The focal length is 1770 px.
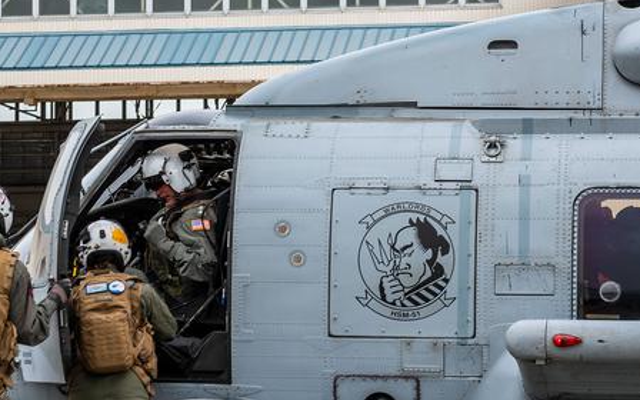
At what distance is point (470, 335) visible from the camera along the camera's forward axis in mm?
9685

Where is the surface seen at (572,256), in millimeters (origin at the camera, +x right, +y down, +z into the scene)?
(1357, 304, 9622)

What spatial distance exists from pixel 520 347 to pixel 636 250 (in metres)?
1.02

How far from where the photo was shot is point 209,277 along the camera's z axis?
1016cm

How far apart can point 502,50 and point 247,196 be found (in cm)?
167

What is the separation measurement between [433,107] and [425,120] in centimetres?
10

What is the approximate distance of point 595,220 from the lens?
31.7ft

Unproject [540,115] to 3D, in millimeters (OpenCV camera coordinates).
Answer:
(1240, -478, 10028)

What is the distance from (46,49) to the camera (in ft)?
102

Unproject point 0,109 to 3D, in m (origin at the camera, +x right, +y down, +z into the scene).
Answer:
(-8.34, -2.37, 45.96)

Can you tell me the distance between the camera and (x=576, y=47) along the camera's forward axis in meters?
10.1

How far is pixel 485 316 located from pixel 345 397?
0.89 meters

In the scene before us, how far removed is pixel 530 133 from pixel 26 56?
2191 cm

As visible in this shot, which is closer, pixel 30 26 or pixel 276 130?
pixel 276 130

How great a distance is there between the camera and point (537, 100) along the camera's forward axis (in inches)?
395

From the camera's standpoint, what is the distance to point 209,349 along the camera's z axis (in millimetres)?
10103

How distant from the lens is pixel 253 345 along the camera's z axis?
9.86 metres

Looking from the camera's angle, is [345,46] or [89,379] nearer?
[89,379]

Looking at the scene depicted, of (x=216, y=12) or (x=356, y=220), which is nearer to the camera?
(x=356, y=220)

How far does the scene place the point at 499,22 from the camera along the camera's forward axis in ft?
33.5

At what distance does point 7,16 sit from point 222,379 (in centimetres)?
2305
